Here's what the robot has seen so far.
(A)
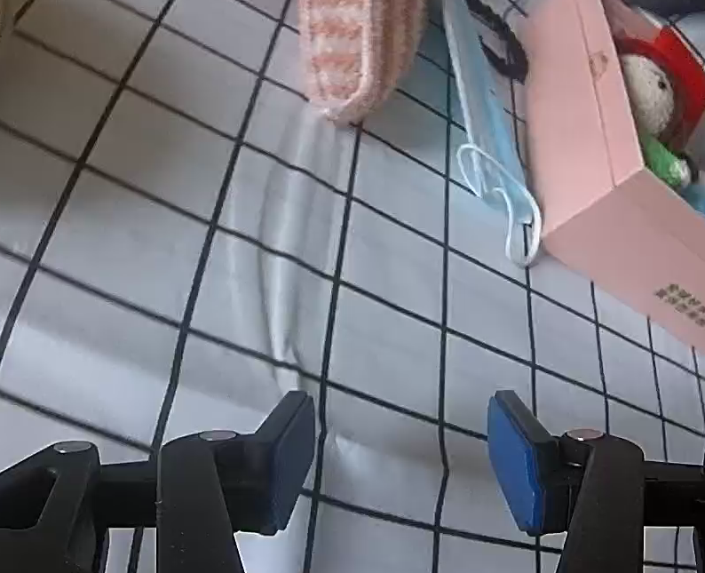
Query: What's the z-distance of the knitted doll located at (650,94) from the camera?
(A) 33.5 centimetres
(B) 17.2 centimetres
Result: A
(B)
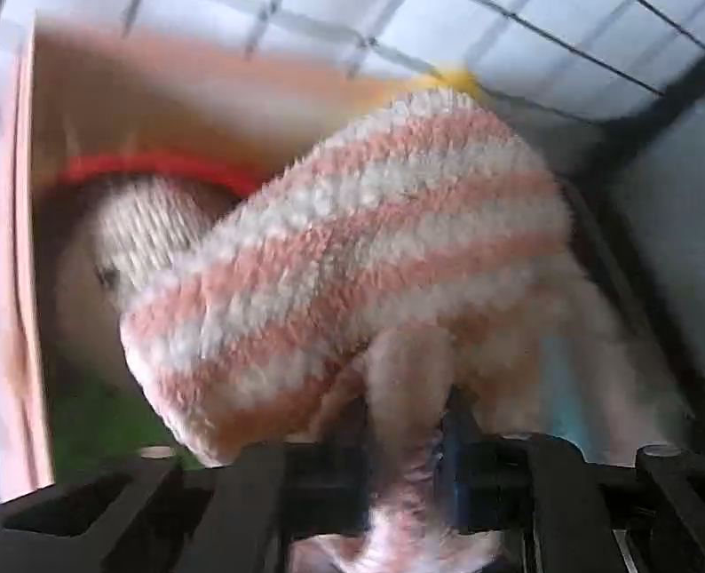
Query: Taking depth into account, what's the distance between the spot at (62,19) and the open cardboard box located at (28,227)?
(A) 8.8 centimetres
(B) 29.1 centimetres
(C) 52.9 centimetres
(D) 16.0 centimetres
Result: A
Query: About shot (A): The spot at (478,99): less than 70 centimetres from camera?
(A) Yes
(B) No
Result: A
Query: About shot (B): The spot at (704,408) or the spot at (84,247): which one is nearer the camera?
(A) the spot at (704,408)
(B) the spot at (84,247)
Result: B
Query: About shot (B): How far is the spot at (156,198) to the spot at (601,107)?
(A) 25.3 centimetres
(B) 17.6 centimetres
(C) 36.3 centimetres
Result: A
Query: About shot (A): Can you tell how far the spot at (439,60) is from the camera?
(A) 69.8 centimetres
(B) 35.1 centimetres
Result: B
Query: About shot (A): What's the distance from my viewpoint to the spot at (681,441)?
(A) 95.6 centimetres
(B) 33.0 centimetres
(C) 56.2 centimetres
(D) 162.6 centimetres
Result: B
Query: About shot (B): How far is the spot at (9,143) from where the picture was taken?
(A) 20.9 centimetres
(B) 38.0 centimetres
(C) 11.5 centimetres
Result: A
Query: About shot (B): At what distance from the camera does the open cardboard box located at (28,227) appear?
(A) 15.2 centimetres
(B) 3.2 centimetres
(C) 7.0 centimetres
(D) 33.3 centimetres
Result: A
